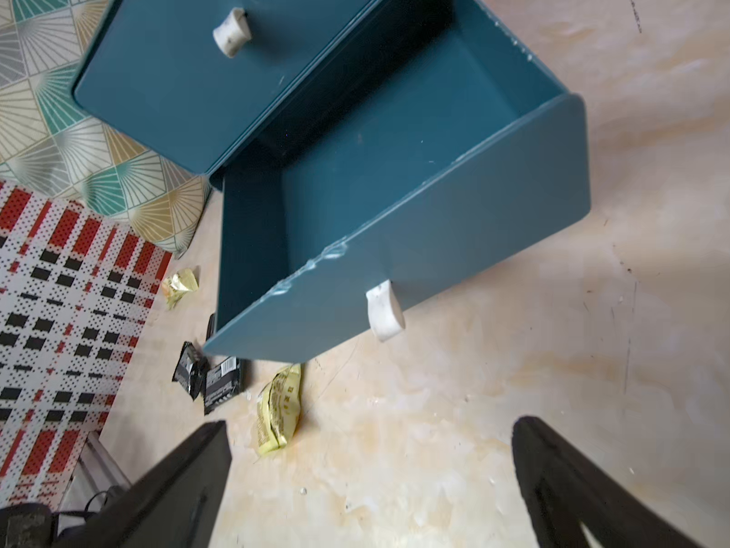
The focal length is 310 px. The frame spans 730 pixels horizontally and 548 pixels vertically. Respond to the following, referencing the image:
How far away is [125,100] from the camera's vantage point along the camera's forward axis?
16.5 centimetres

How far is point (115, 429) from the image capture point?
1.768 ft

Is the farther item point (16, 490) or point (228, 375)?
point (16, 490)

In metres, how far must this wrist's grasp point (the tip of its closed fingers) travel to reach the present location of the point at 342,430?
0.18

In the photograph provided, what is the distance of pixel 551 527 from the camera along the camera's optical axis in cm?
8.0

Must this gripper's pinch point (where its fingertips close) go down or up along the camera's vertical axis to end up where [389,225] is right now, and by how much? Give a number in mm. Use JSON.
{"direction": "up", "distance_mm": 66}

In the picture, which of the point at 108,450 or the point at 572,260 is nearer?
the point at 572,260

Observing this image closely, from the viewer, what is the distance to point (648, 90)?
203 millimetres

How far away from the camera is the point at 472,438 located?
19.9 cm

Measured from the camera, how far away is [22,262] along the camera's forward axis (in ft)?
1.78

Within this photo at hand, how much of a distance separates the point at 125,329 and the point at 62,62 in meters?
0.45

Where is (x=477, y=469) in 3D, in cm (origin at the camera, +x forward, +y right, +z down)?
(19.2, 7.0, 11.4)

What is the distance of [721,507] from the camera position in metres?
0.13

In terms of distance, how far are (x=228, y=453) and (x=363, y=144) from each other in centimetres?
19.6

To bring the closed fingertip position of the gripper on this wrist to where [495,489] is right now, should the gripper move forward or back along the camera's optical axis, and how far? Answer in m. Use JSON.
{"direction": "forward", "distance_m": 0.087}

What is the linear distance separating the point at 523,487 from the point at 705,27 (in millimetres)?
290

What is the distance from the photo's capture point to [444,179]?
0.10m

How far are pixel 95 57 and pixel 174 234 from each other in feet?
1.66

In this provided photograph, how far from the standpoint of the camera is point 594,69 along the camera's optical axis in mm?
230

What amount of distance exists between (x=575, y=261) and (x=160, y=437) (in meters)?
0.54

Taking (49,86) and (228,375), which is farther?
(49,86)

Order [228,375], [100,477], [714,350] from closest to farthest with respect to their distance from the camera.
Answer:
[714,350] → [228,375] → [100,477]

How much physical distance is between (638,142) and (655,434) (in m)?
0.16

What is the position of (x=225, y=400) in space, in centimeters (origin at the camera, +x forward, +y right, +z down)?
(36.5, -16.6, 13.9)

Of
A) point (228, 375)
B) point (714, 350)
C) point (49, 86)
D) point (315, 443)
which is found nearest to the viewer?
point (714, 350)

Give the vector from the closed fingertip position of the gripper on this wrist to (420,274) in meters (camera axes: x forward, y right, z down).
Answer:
(0.046, 0.025, -0.049)

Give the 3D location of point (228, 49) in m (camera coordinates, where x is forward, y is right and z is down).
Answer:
(0.136, -0.061, -0.094)
